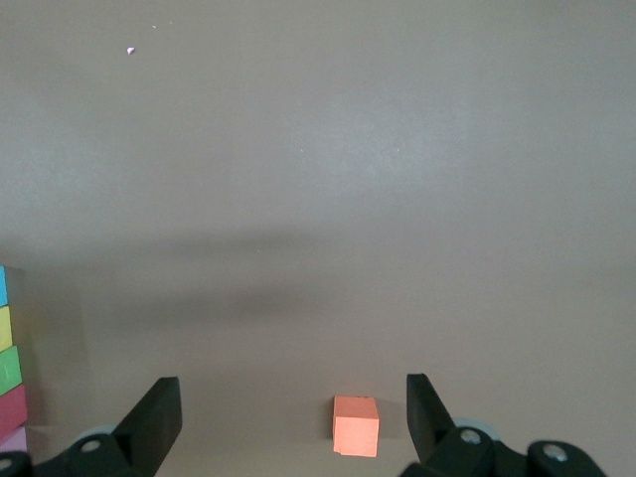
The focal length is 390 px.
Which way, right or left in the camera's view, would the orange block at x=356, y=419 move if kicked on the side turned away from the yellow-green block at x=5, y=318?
Left
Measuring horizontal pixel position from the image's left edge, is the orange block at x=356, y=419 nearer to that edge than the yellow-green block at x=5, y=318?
No
